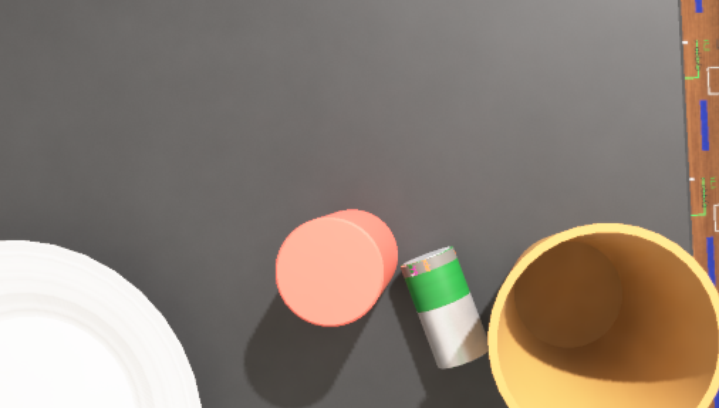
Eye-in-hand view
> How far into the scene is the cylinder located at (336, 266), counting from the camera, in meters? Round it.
0.31 metres.
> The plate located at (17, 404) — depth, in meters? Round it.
0.39 metres.
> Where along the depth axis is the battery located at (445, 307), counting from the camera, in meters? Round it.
0.34 metres.
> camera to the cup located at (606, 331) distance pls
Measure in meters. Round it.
0.35 metres.
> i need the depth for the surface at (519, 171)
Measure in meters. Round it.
0.36 metres.
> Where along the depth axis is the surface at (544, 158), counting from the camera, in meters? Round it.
0.36 metres.
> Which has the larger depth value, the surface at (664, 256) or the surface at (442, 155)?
The surface at (442, 155).
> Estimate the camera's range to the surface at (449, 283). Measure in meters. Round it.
0.34 metres.
